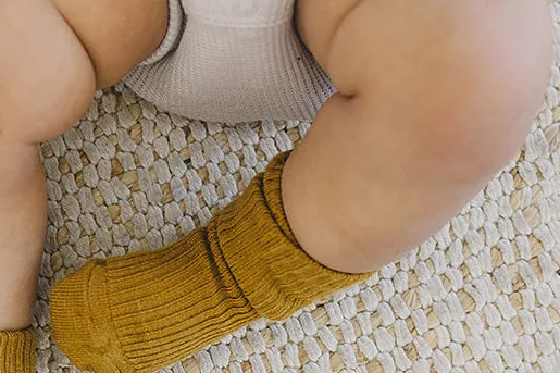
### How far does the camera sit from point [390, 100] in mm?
618 mm

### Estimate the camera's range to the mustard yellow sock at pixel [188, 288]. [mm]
684 mm

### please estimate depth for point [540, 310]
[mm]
738 mm

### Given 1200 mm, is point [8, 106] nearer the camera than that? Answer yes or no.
yes

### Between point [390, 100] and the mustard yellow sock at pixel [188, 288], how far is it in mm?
122 mm

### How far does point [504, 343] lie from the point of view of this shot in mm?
737 mm

